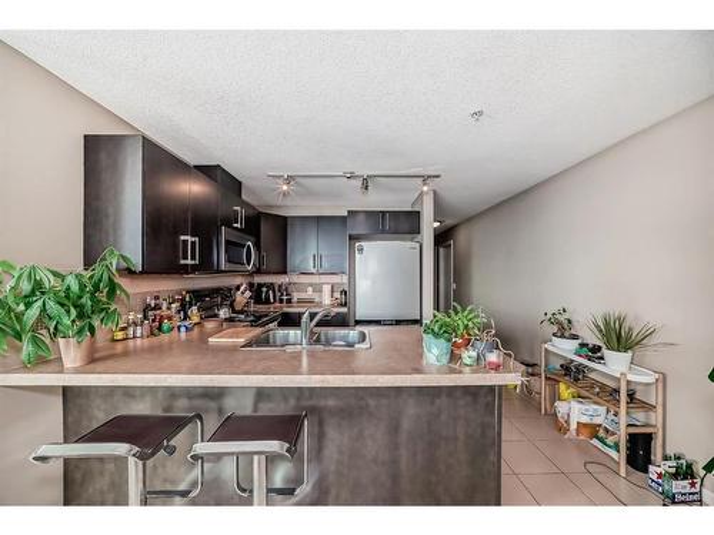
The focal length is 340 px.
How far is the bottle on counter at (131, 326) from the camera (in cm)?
217.8
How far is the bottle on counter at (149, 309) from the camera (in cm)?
241.2
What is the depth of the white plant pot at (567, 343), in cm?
289.3
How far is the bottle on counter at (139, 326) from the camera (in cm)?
220.1
